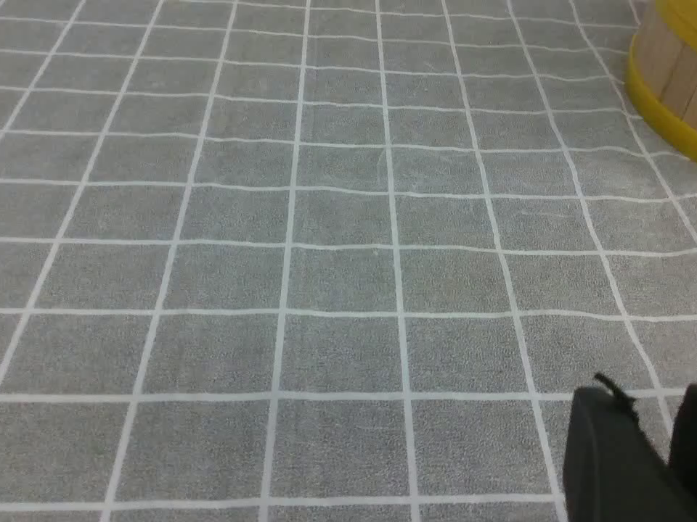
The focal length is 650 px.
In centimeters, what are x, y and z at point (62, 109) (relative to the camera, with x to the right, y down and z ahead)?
(-14.2, -7.6, 33.9)

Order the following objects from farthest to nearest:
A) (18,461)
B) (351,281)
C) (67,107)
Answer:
1. (67,107)
2. (351,281)
3. (18,461)

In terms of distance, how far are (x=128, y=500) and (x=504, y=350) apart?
135mm

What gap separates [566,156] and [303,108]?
141 millimetres

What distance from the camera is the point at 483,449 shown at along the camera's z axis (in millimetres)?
212

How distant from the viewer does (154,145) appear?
322 mm

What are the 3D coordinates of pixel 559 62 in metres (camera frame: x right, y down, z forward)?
(0.133, -0.125, 0.408)

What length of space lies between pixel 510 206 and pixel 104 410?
191 millimetres

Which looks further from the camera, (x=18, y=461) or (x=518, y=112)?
(x=518, y=112)

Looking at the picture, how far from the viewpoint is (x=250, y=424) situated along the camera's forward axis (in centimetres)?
21.5

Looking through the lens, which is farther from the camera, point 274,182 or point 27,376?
point 274,182

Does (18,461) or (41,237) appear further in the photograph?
(41,237)

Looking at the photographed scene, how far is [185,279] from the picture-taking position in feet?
0.85

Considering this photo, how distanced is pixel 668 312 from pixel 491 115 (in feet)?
0.50

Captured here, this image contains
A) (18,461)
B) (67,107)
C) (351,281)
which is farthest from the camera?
(67,107)

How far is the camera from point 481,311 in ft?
0.84

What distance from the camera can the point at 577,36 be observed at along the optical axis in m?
0.43

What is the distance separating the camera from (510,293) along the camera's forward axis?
263 millimetres

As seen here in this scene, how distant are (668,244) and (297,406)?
184 mm

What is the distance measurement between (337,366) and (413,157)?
0.443ft

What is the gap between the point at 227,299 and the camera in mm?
254

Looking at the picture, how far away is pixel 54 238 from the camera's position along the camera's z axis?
0.27 m

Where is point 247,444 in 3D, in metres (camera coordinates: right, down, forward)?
(-0.032, 0.058, 0.210)
